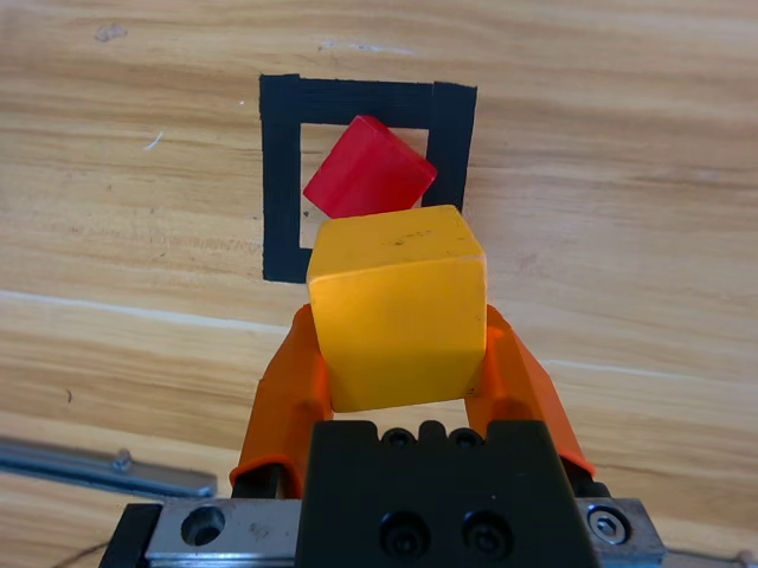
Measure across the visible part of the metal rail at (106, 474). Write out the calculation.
True size ≈ 2.2 cm
Opposite edges: (104, 489), (110, 454)
Size in pixels = √((110 − 104)² + (489 − 454)²) = 36 px
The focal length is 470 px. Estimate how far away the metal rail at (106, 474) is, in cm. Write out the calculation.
Distance from the camera = focal length × true size / size in pixels = 470 × 2.2 / 36 = 28.7 cm
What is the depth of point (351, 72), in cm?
21.4
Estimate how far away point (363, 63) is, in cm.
21.2
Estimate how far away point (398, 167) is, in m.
0.185
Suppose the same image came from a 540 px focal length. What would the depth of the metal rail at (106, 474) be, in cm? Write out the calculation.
Distance from the camera = focal length × true size / size in pixels = 540 × 2.2 / 36 = 33.0 cm
